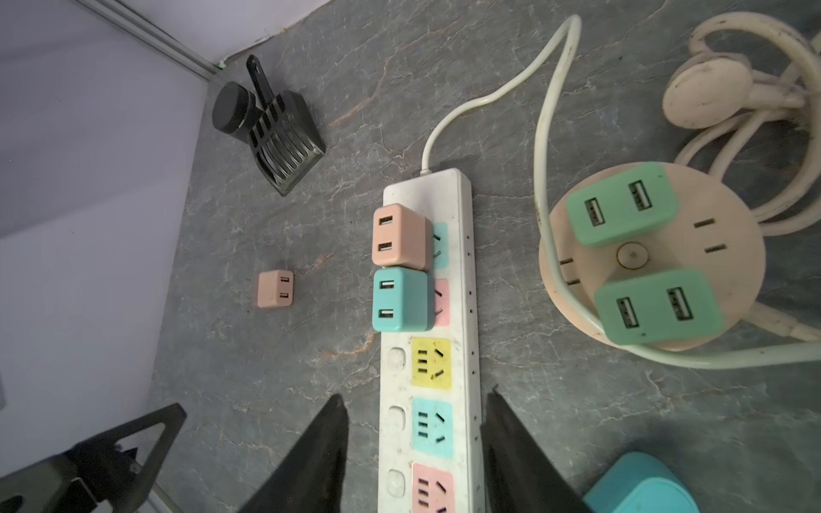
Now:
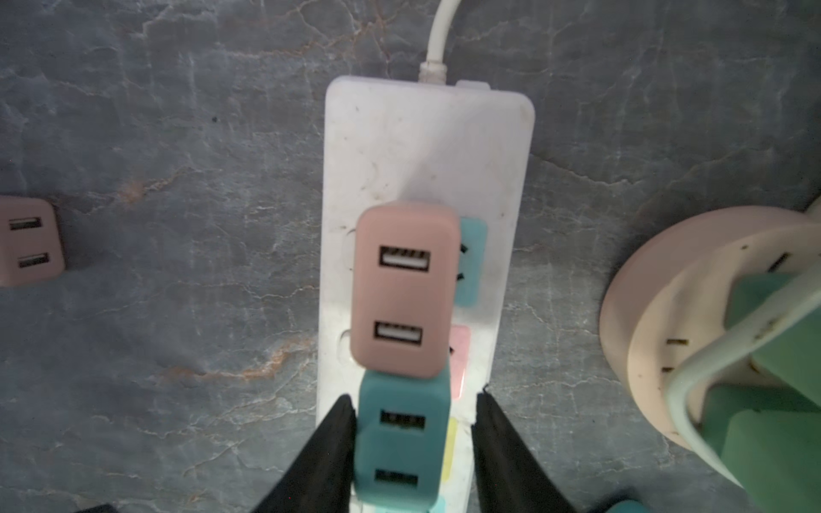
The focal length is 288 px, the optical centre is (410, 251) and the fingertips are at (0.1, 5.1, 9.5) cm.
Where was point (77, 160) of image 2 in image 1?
[304, 252]
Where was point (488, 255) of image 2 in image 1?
[450, 238]
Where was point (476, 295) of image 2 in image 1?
[448, 259]
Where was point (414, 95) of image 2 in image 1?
[412, 182]
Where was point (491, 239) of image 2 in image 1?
[449, 229]
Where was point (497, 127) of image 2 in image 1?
[444, 183]
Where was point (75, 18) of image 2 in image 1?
[312, 201]
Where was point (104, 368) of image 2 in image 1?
[296, 356]
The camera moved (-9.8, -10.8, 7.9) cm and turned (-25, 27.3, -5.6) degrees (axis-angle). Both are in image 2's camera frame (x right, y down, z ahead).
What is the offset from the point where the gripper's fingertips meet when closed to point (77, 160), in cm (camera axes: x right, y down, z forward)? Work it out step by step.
In image 1: (304, 252)
Lens distortion: small
Without the rotation = (304, 252) rotated by (25, -27.3, 5.6) degrees = (67, 58)
Shift in y = 58 - 160 = -102 px
Pixels from centre = 58 - 251 = -193 px
Depth = (focal length * move down - pixels from centre * move ahead) / shift = (288 * (-10.8) - (-193) * 7.9) / (-102) = (-3110.4 - (-1524.7)) / (-102) = -1585.7 / (-102) = 15.5 cm
Right of the camera ~ -18.0 cm
Down from the camera ~ -4.6 cm
From the fingertips = (right, down, depth) - fingertips = (-18.0, -4.6, 15.5) - (0.1, 5.1, 9.5) = (-18.1, -9.7, 6.0) cm
Between the fingers? no
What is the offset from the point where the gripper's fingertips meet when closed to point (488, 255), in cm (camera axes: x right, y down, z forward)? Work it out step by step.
In image 1: (450, 238)
Lens distortion: small
Without the rotation = (450, 238) rotated by (25, -27.3, 5.6) degrees = (311, 91)
Shift in x = 311 - 488 = -177 px
Pixels from centre = 311 - 410 = -99 px
Depth = (focal length * move right - pixels from centre * move ahead) / shift = (288 * (-9.8) - (-99) * 7.9) / (-177) = (-2822.4 - (-782.1)) / (-177) = -2040.3 / (-177) = 11.5 cm
Right of the camera = (x - centre x) * depth / focal length = (488 - 410) * 11.5 / 288 = 3.1 cm
Down from the camera = (y - centre y) * depth / focal length = (255 - 251) * 11.5 / 288 = 0.2 cm
From the fingertips = (right, down, depth) - fingertips = (3.1, 0.2, 11.5) - (0.1, 5.1, 9.5) = (3.0, -4.9, 2.0) cm
Between the fingers? no
